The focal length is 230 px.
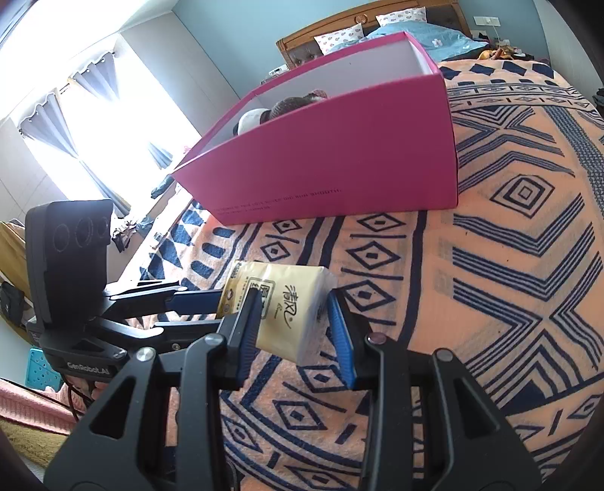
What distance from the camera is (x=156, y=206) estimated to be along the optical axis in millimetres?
1962

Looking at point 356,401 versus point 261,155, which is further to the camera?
point 261,155

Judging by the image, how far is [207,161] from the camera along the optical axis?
20.6 cm

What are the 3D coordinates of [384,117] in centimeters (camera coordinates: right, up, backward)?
(5.4, 7.0, -11.6)

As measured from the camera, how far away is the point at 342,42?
135.2cm

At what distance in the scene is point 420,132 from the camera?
0.113 m

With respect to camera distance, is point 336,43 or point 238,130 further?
point 336,43

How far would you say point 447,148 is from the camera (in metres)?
0.113

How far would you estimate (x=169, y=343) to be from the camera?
4.07 inches

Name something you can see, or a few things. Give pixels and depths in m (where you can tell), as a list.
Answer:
- tissue pack (290, 302): 0.118 m
- pink box (339, 170): 0.165 m
- blanket (509, 264)

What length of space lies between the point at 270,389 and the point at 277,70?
2708 mm

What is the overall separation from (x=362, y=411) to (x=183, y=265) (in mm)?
293

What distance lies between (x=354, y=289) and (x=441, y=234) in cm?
7.7

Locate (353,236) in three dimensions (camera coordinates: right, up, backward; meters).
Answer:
(0.050, 0.000, -0.189)

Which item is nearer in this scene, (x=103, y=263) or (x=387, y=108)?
(x=387, y=108)

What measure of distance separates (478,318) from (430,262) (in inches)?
2.08

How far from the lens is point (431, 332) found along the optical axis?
0.112 m

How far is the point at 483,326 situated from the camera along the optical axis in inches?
3.67
